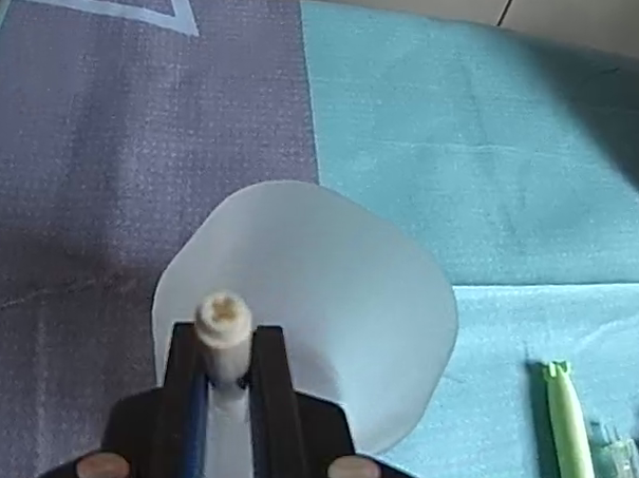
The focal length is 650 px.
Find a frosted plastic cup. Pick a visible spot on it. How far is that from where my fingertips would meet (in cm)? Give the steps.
Where the fingertips would meet: at (234, 351), depth ≈ 13.1 cm
Frosted plastic cup: at (334, 267), depth ≈ 17.2 cm
Forward = object depth − fingertip depth = 17.2 − 13.1 = 4.1 cm
Right of the fingertips ≈ 2.7 cm
Down from the fingertips ≈ -1.2 cm
Total distance = √(forward² + right² + down²) = √(4.1² + 2.7² + (-1.2)²) = 5.1 cm
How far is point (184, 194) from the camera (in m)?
0.28
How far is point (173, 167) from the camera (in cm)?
29.2
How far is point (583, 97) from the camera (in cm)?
36.0
